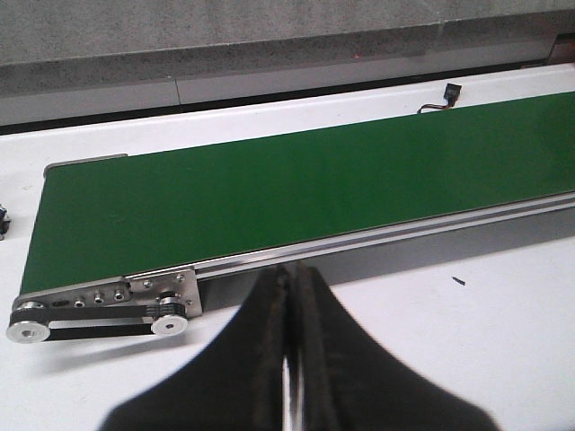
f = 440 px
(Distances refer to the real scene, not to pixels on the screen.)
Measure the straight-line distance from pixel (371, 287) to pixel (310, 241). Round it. 9 cm
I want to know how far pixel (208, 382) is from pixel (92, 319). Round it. 30 cm
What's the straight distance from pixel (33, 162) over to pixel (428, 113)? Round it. 47 cm
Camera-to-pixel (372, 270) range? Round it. 43 cm
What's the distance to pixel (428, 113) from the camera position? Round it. 49 cm
